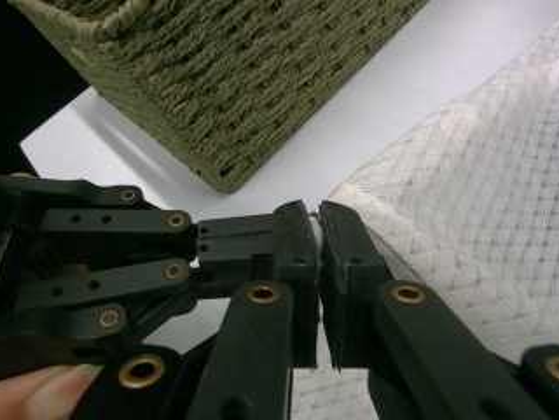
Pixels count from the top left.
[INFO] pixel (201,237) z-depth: 11.3 cm.
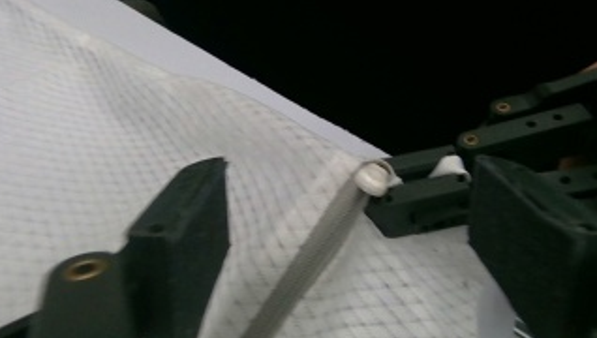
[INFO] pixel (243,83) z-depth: 31.1 cm.
